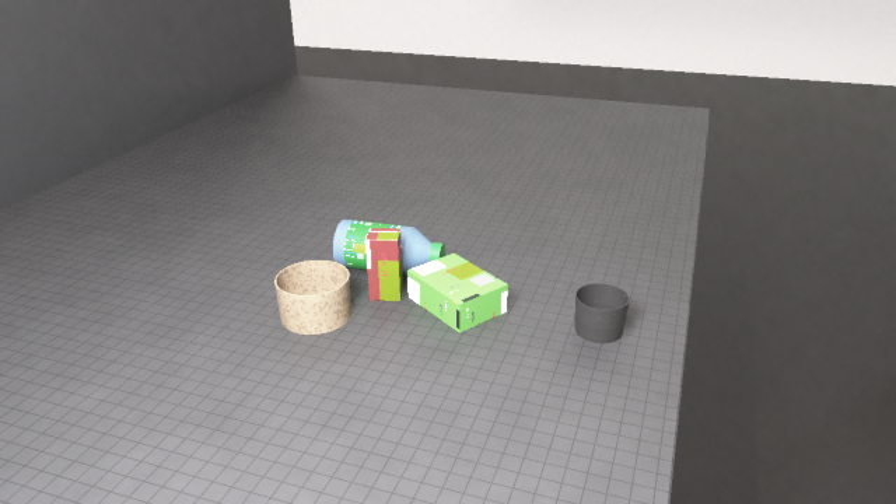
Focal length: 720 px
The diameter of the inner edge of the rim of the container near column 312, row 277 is 8.0cm.
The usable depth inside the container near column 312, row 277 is 4.5cm.
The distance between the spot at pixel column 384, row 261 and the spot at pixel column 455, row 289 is 9.3cm.
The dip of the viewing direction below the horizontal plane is 27°.
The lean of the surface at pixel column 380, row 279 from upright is 0°.
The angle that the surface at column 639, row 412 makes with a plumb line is 90°.
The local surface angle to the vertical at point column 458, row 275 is 90°.
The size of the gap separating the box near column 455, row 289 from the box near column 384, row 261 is 0.9cm.
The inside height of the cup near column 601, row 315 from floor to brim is 4.2cm.
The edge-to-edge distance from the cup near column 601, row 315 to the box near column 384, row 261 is 20.6cm.
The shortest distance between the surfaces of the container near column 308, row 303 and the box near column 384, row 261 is 2.5cm.
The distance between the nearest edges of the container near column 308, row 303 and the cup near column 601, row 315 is 25.4cm.
